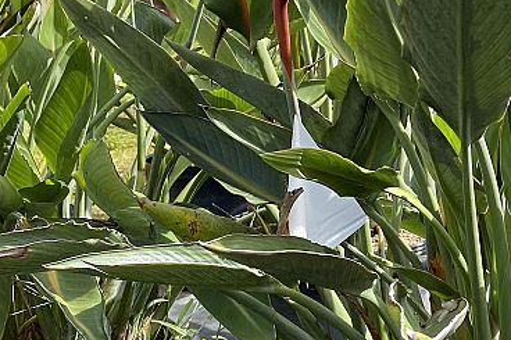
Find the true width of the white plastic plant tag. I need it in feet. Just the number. 0.2
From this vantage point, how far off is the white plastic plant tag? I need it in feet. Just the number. 4.9
